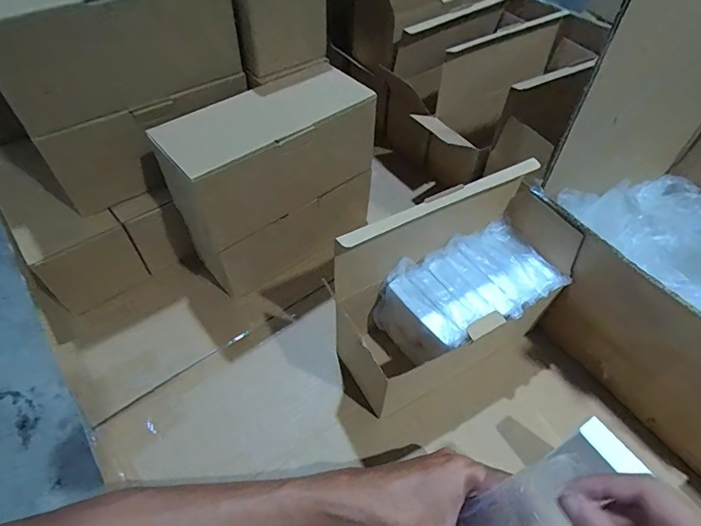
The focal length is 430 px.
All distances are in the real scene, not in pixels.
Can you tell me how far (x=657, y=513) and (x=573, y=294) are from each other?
23.2cm

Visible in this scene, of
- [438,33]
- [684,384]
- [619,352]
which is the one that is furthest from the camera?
[438,33]

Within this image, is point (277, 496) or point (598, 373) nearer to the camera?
point (277, 496)

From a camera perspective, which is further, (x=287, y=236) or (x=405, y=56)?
(x=405, y=56)

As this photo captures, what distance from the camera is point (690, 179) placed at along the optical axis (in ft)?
1.855

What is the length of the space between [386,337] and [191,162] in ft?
0.933

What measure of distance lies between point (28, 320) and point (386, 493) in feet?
4.505

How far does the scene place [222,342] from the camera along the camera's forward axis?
0.474 meters

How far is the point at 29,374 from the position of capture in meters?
1.195

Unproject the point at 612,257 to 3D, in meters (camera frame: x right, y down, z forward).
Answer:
(0.229, -0.005, 0.373)

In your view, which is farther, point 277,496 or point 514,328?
point 514,328

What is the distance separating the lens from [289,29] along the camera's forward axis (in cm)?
47.4

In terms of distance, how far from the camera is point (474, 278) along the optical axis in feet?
1.399

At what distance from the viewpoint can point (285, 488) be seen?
0.333 m

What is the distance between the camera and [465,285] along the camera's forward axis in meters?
0.423

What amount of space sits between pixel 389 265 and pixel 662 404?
279 millimetres

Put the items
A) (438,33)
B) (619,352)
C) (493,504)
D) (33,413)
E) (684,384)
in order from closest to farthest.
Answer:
(493,504)
(684,384)
(619,352)
(438,33)
(33,413)

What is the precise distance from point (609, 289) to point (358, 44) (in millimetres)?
481

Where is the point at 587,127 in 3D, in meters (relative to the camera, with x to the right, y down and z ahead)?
(0.207, -0.119, 0.373)

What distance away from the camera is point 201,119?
16.56 inches

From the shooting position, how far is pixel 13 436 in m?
1.102

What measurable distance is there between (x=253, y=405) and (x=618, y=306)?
1.192ft

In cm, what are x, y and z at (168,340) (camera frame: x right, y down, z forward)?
(-20.2, 8.6, 47.5)
